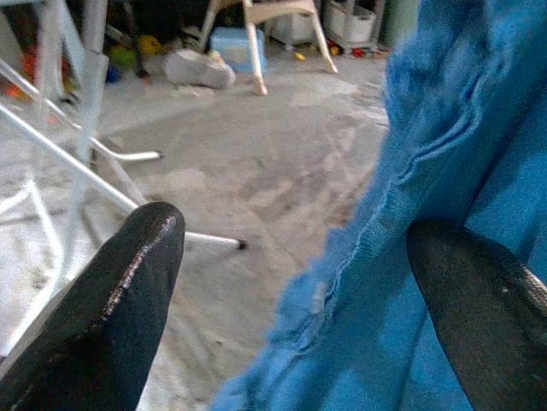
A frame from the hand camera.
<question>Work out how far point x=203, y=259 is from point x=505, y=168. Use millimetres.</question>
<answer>Straight line: 919 mm.</answer>
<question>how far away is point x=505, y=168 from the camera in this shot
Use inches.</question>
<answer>Its depth is about 3.5 in.</answer>
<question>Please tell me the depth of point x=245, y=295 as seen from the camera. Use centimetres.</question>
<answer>Looks like 88.8 cm.</answer>
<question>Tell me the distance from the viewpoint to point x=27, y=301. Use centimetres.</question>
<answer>Looks like 85.5 cm.</answer>
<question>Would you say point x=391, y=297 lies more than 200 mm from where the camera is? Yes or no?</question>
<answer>no</answer>
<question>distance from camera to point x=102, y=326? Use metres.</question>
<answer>Approximately 0.057 m.</answer>
